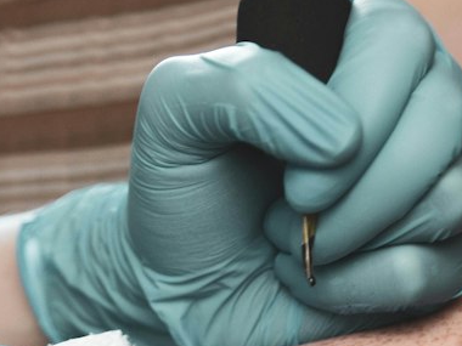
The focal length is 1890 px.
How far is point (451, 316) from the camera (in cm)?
56.2
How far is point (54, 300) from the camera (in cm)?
69.7
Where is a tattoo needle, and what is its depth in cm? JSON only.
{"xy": [309, 247], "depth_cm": 53.4}
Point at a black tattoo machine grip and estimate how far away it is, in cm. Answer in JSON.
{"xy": [294, 1], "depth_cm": 53.0}
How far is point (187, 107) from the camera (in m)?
0.554
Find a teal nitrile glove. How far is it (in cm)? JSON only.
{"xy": [240, 173], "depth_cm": 58.1}
